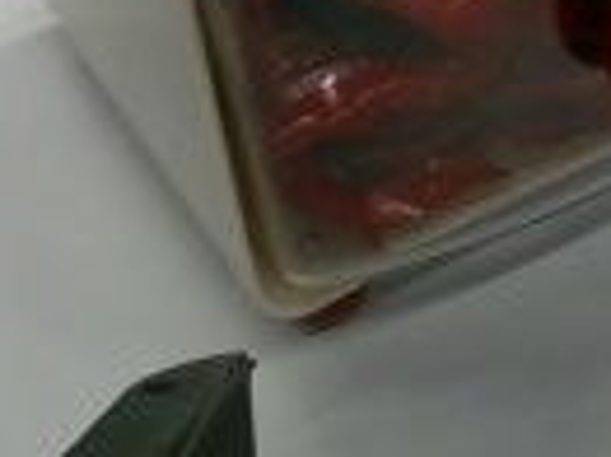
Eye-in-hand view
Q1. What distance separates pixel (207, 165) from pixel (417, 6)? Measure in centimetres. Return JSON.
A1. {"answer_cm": 4.0}

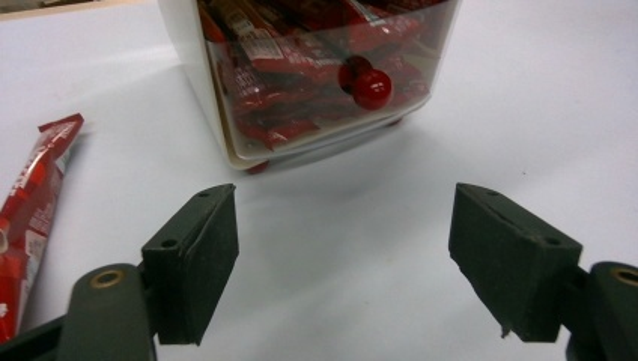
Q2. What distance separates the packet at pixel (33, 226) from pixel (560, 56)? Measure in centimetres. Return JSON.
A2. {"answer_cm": 38.7}

